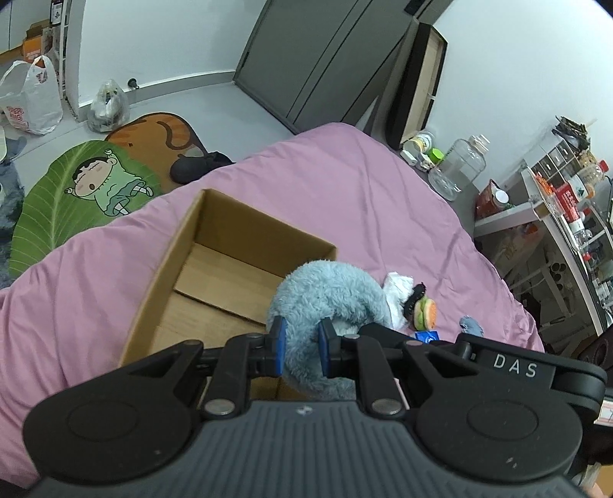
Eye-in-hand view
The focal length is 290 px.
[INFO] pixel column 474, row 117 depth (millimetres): 859
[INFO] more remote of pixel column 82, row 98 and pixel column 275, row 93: pixel column 275, row 93
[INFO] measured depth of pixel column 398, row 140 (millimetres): 775
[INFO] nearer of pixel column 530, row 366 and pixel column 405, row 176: pixel column 530, row 366
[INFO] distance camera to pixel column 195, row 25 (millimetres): 887
